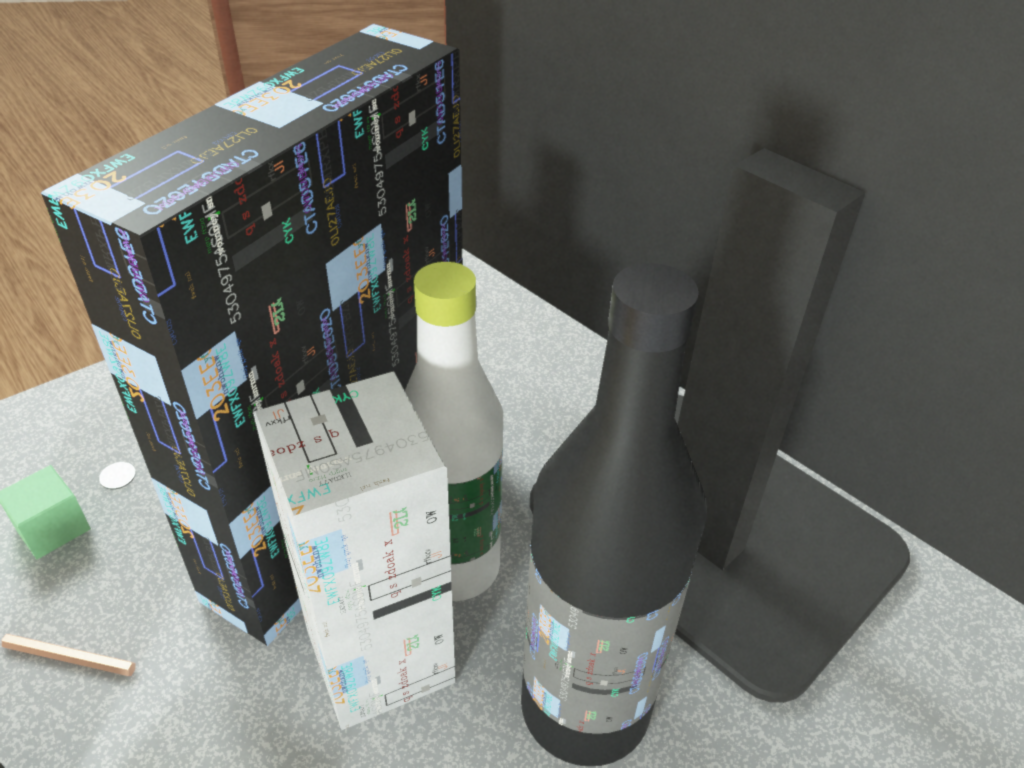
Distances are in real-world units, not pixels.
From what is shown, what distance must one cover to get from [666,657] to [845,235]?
223 mm

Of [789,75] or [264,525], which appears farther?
[264,525]

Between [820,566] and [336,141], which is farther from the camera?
[820,566]

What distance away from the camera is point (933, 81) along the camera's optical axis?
1.182 ft

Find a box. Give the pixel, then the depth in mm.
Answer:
(365, 541), 401 mm

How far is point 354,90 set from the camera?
16.96 inches

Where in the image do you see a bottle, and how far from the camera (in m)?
[460, 421], 0.464 m

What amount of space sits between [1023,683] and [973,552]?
140 mm

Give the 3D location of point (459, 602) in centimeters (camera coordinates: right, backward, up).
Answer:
(-3.3, -56.4, -13.9)

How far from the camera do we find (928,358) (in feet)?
1.39

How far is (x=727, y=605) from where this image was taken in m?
0.56

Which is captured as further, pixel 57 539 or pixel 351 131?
pixel 57 539

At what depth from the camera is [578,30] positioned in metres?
0.48

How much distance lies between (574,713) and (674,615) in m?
0.09

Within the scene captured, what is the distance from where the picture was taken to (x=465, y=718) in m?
0.51

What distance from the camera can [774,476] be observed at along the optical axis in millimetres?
635

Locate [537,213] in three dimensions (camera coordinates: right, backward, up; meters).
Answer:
(0.017, -0.583, 0.112)

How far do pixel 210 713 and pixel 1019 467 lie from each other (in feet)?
1.46

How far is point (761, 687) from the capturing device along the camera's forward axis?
51.6 cm
